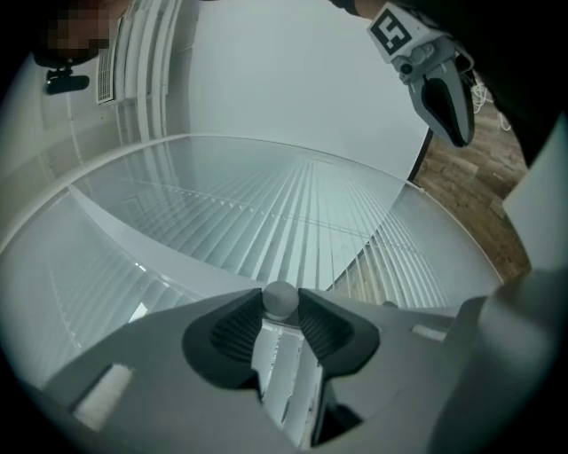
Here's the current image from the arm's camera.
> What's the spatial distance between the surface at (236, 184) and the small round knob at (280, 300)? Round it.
28cm
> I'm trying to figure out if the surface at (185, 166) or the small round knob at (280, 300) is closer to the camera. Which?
the small round knob at (280, 300)
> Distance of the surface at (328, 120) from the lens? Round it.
66cm
